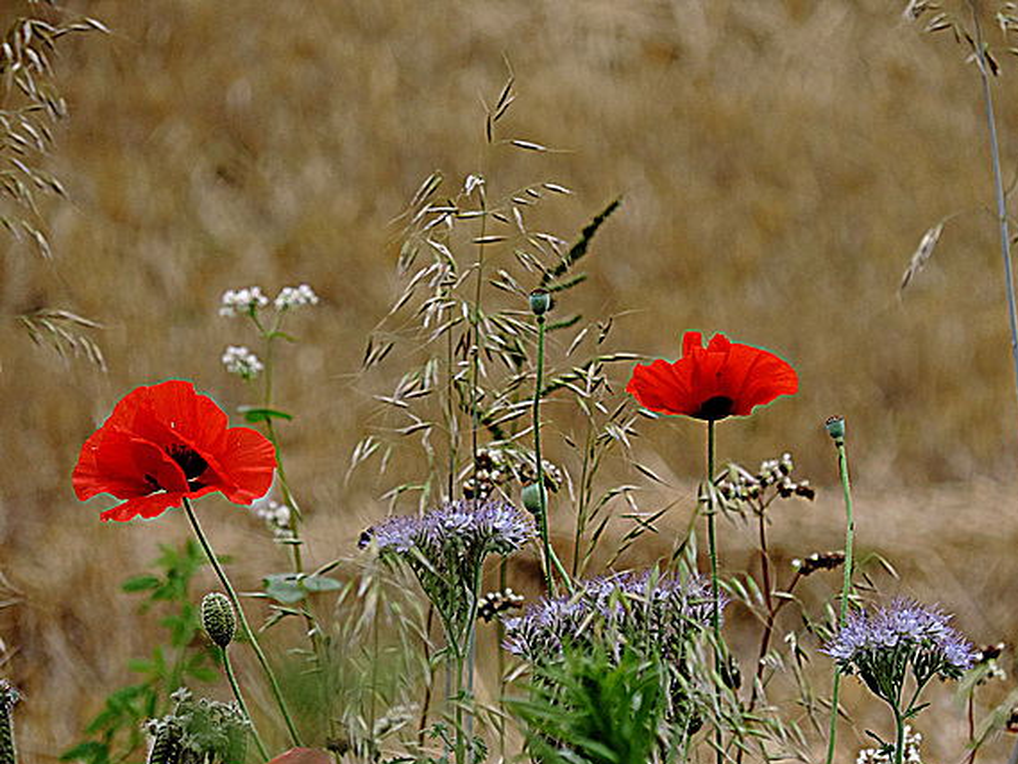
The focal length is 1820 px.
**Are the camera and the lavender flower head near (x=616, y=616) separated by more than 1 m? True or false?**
false

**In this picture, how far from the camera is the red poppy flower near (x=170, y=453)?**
About 68.7 cm.

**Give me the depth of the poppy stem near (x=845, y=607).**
Close to 68.0 cm.

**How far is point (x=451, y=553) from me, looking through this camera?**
I'd estimate 65.9 cm.

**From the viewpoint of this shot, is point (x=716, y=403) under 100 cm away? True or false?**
true

